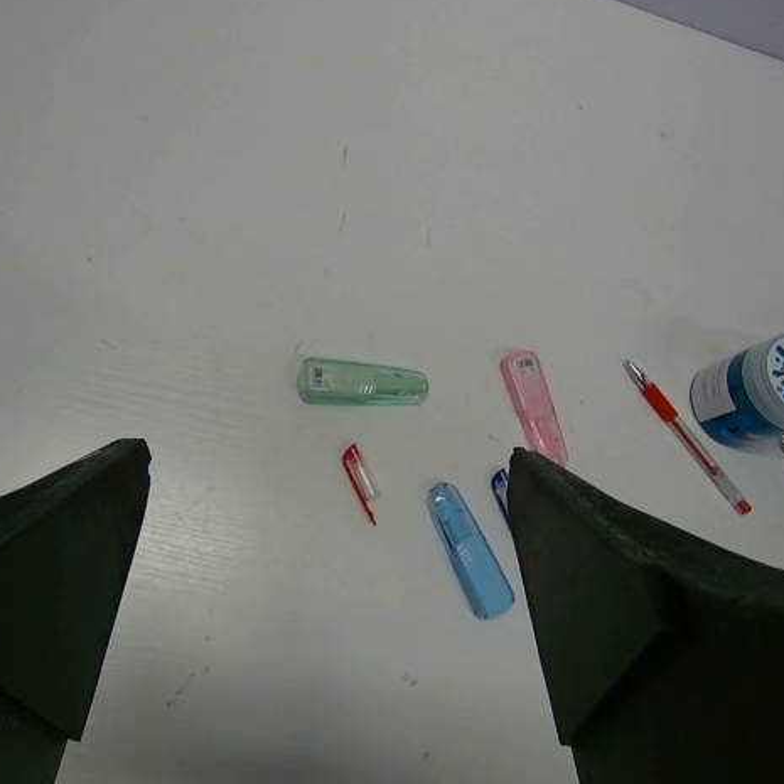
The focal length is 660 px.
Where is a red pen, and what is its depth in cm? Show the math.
Pixel: (648, 388)
Opposite edges: (626, 362), (747, 511)
Size in pixels = √((747 - 626)² + (511 - 362)²) = 192 px
Physical size ≈ 13.5 cm
Depth = focal length × physical size / size in pixels = 660 × 13.5 / 192 = 46.4 cm
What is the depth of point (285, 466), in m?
0.400
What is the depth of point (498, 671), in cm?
39.4
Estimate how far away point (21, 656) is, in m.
0.094
